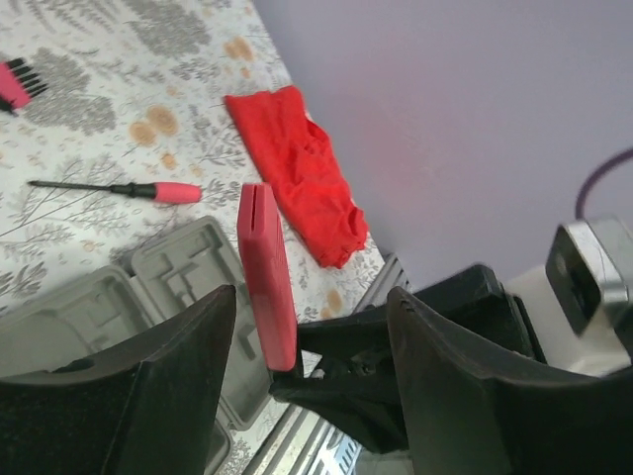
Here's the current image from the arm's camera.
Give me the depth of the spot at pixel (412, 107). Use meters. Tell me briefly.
Roughly 0.742 meters from the viewpoint.
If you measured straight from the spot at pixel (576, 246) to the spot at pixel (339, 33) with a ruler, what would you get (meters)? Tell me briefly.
Just about 0.712 meters.
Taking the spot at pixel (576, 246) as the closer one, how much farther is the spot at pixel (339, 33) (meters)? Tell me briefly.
Around 0.579 meters deeper.
